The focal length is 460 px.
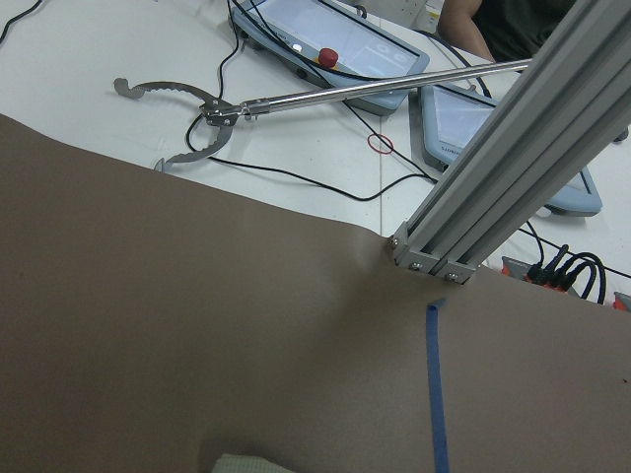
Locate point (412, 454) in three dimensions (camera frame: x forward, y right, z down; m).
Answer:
(0.284, 0.060, 0.134)

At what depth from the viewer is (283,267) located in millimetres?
338

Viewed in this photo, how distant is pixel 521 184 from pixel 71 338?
0.959ft

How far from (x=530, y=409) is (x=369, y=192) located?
1.074 feet

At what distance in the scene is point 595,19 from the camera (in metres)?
0.226

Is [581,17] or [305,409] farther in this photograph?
[305,409]

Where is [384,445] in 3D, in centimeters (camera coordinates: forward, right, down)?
(28.1, 4.2, 12.7)

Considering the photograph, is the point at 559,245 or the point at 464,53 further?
the point at 464,53

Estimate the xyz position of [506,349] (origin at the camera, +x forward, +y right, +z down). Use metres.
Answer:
(0.361, 0.150, 0.087)

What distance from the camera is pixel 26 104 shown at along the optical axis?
489mm

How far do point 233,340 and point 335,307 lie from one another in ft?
0.261

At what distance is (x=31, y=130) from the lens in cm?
33.9

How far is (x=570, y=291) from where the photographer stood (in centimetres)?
55.8

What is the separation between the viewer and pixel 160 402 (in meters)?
0.254

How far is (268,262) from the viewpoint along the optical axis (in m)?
0.337

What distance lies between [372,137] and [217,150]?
0.246 meters

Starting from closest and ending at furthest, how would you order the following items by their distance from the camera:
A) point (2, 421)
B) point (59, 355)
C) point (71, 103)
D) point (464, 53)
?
point (2, 421) → point (59, 355) → point (71, 103) → point (464, 53)

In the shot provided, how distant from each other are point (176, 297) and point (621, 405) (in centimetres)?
35.4

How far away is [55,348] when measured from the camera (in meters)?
0.254

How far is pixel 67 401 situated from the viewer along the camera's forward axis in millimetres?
240

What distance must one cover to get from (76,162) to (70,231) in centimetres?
6.4

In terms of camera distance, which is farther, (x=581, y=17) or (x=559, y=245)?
(x=559, y=245)

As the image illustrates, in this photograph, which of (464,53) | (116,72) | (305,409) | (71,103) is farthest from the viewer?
(464,53)
